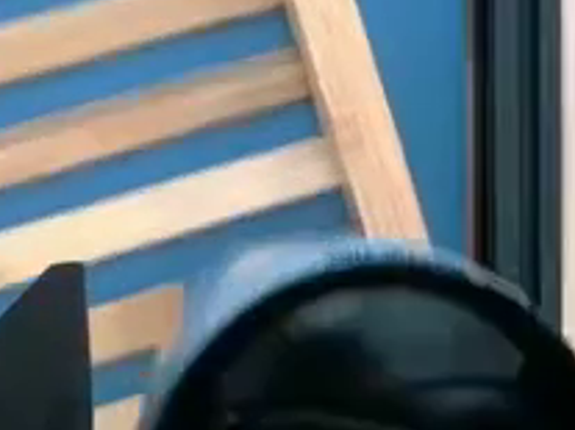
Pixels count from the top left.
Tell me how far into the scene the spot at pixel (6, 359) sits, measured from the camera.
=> approx. 8.6 cm
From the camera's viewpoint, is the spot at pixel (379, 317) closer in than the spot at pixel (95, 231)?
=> yes
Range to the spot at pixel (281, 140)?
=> approx. 25.3 cm
